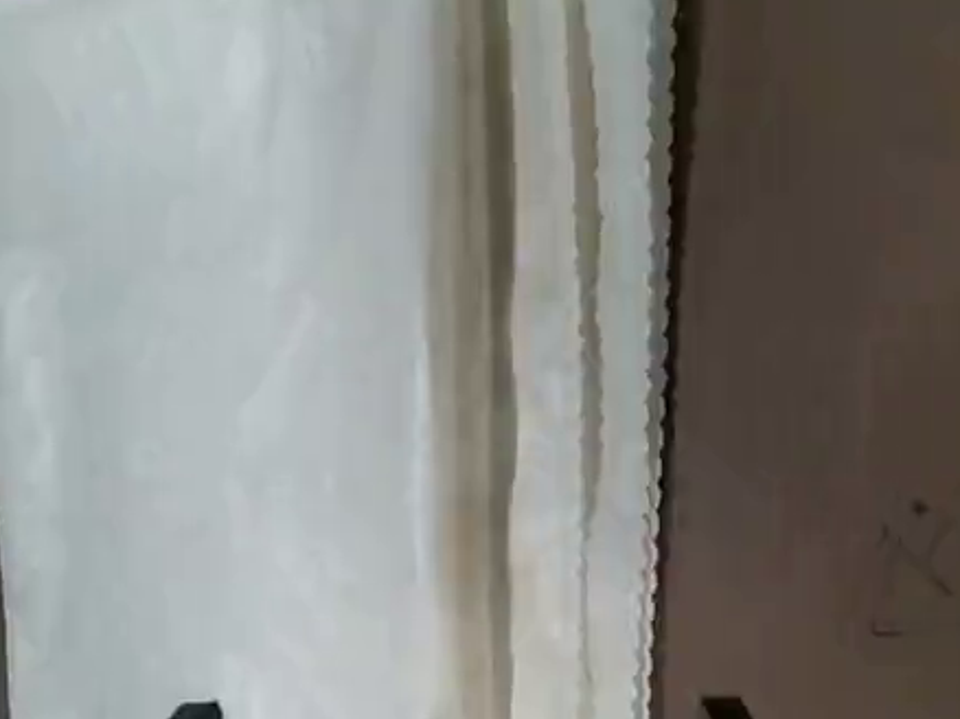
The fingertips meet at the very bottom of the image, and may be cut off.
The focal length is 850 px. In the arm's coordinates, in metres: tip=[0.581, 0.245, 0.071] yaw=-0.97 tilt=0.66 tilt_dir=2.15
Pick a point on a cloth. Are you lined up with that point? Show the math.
Cloth: at (310, 172)
Spot straight below the gripper: (644, 613)
Offset right in the picture ≈ -0.111 m
Offset up in the picture ≈ 0.117 m
Picture right, in the arm's axes = (cos(yaw), sin(yaw)) = (cos(-0.97), sin(-0.97)) = (0.565, -0.825)
Picture up, in the arm's axes = (-sin(yaw), cos(yaw)) = (0.825, 0.565)
Move = offset right × picture right + offset up × picture up = -0.111 × (0.565, -0.825) + 0.117 × (0.825, 0.565) = (0.034, 0.158) m
Goal = tip + move = (0.581, 0.245) + (0.034, 0.158) = (0.615, 0.403) m
Length of the move = √(0.034² + 0.158²) = 0.162 m
Lined up (within 0.02 m)? 0.162 ≥ 0.02, so no
